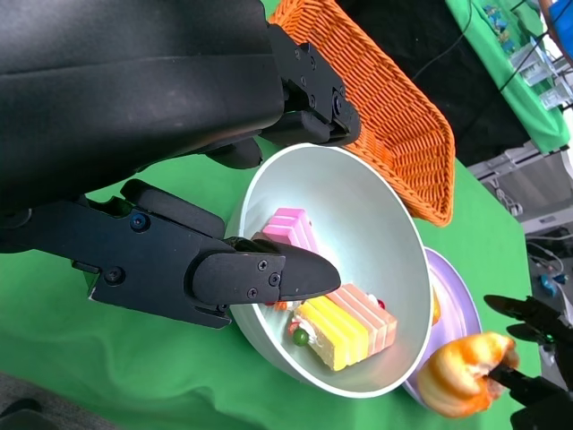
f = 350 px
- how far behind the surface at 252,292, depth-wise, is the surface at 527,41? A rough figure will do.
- 728 mm.
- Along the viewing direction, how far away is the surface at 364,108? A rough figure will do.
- 494 mm.
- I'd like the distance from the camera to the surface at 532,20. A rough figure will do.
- 884 mm.
